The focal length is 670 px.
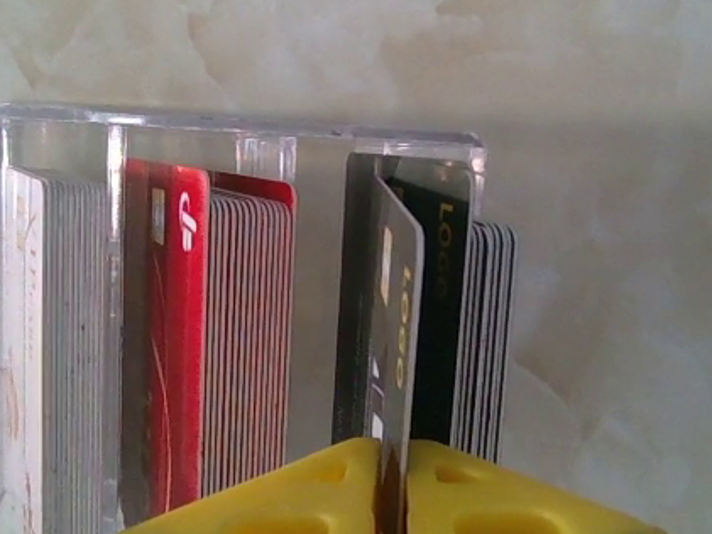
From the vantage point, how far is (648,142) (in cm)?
17.1

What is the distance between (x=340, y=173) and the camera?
17.4 cm

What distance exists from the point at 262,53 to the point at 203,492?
10.7 centimetres

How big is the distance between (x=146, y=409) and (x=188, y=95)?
8.1 centimetres

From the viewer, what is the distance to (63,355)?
0.423 ft

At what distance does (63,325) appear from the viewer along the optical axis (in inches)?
5.03

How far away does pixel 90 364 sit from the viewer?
5.12 inches

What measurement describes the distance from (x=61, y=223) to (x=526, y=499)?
3.74 inches

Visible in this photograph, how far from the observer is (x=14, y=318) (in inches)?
5.31

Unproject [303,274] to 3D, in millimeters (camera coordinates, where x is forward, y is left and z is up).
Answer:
(178, 14, -2)

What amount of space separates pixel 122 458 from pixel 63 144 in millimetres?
85

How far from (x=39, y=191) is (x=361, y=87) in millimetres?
82

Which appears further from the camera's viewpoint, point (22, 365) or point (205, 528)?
point (22, 365)

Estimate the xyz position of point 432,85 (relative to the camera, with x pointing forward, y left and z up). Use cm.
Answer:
(17.0, -2.0, 4.7)

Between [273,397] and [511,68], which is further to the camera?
[511,68]

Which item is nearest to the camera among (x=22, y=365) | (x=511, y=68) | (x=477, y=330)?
(x=477, y=330)

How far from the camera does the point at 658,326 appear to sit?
0.180 m

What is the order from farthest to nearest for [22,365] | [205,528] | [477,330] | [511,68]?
1. [511,68]
2. [22,365]
3. [477,330]
4. [205,528]

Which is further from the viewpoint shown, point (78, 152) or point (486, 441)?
point (78, 152)

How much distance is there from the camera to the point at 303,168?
0.174 metres

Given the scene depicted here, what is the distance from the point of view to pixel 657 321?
0.180m

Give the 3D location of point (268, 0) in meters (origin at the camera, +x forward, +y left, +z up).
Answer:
(0.167, 0.022, 0.068)

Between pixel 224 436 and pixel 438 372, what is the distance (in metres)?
0.040
